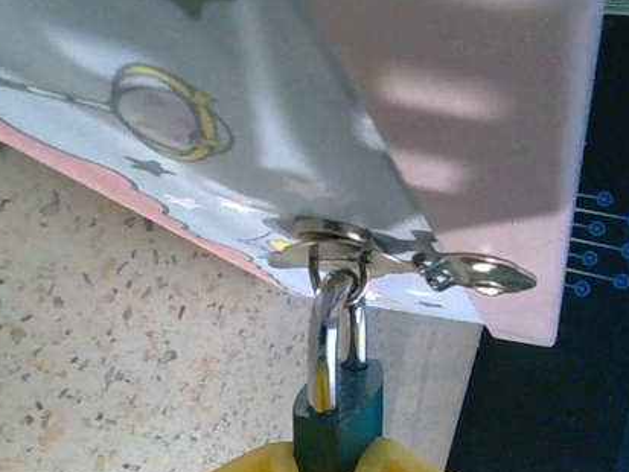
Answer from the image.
From the camera, how far is the point at column 274, row 296? Use inches. Maybe 7.8 inches.
Figure out whether the point at column 221, row 439 or the point at column 364, row 200 is nearer the camera. The point at column 364, row 200 is in front.
Which is nearest the camera out of the point at column 75, row 311 and the point at column 78, row 76? The point at column 78, row 76 is nearer the lens.
Range to the point at column 183, row 370? Use inches. It's about 6.3 inches away.
From the viewpoint of this shot, is the point at column 236, row 232 under 2 inches away? Nope
Any idea how far the point at column 221, row 439 is from the point at column 236, row 232? Use inches. ~4.0 inches
Estimate, in the real 3D scene, the distance from the point at column 78, row 76 to the point at column 274, row 296. Use inches. The distance is about 5.7 inches.
